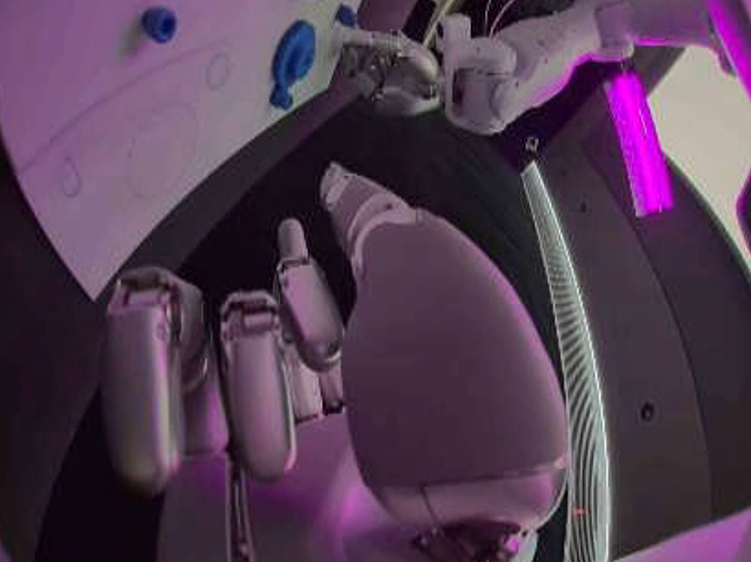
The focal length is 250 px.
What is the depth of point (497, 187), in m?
1.869
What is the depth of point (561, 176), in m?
1.897
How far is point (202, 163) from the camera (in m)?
0.186
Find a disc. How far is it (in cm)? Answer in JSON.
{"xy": [290, 55], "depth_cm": 20.1}
